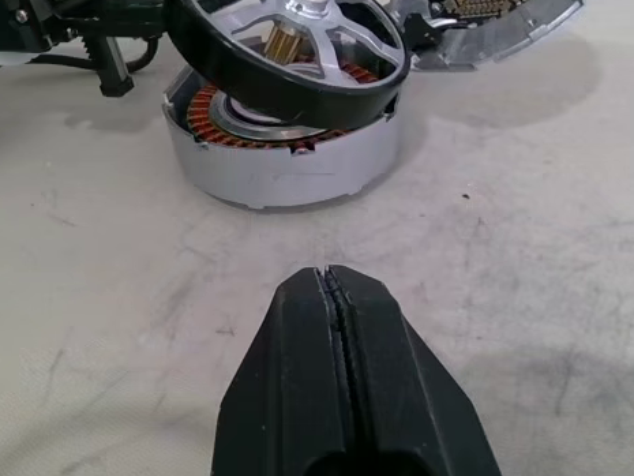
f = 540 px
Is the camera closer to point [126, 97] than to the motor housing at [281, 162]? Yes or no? no
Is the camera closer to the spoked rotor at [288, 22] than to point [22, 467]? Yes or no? no
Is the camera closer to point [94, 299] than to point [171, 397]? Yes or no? no
